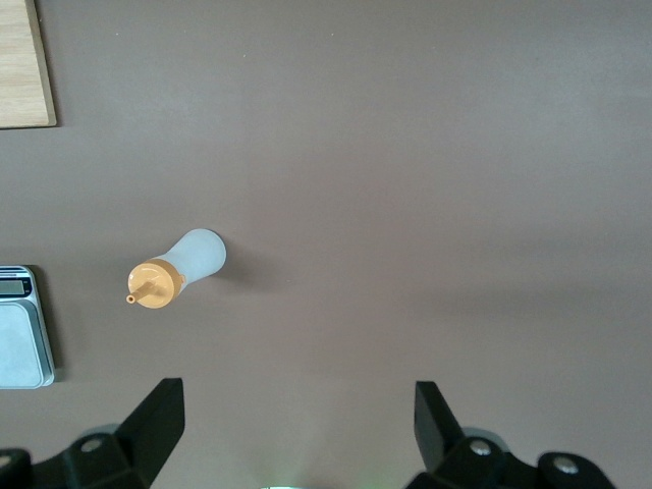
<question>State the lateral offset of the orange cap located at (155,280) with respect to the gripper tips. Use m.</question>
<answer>left by 0.18 m</answer>
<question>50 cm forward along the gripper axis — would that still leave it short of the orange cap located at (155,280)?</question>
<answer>no</answer>
